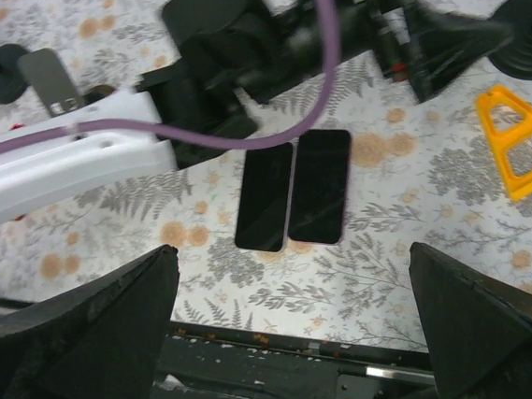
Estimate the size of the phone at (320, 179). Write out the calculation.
Real span: about 14.4 cm
Opposite edges: (314, 242), (325, 130)
Span in the image = sqrt((325 - 314)^2 + (242 - 130)^2) = 113 px
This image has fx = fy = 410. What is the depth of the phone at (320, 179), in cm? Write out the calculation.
Distance from the camera = focal length * real span / span in the image = 410 * 14.4 / 113 = 52.2 cm
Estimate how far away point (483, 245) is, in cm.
45.1
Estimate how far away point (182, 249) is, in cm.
55.6
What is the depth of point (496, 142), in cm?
45.8
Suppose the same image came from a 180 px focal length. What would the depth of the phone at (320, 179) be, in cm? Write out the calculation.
Distance from the camera = focal length * real span / span in the image = 180 * 14.4 / 113 = 22.9 cm
